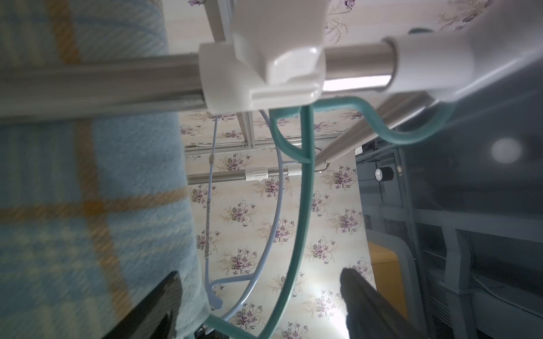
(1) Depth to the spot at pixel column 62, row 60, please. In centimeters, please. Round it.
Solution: 8 centimeters.
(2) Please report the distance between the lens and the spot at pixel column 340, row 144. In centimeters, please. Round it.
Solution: 24 centimeters.
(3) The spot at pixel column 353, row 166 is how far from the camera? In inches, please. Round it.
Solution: 42 inches.
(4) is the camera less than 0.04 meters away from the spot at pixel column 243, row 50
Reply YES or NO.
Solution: NO.
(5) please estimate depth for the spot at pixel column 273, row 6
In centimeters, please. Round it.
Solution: 6 centimeters.
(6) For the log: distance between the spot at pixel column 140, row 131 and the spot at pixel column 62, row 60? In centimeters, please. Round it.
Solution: 4 centimeters.
